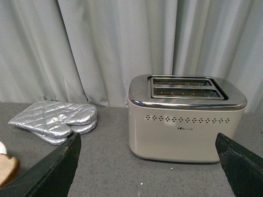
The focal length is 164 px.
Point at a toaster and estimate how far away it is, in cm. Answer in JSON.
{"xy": [185, 119], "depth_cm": 33.0}
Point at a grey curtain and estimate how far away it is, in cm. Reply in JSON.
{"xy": [102, 49], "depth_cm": 54.1}
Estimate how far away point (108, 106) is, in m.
0.643
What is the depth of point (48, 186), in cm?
6.7
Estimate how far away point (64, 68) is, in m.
0.555
